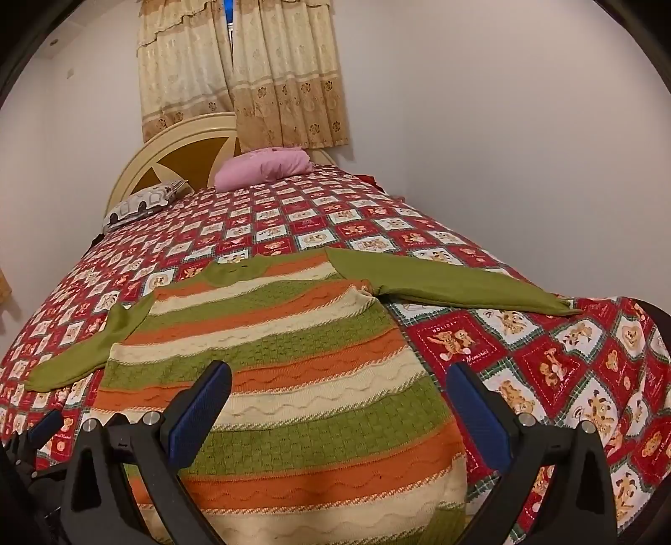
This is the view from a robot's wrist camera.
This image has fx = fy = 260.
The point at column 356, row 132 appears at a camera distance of 1745 mm.
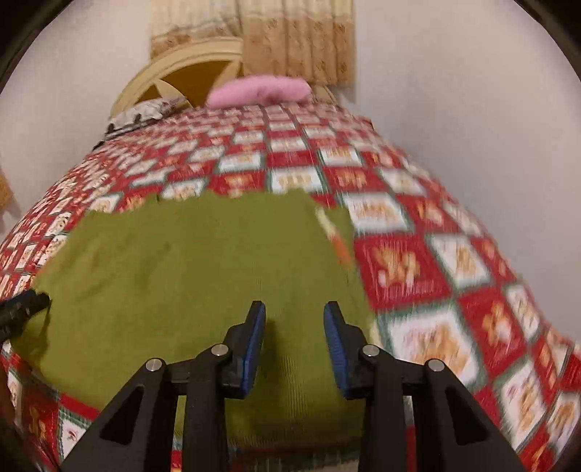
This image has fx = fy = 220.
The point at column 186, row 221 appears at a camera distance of 252 mm.
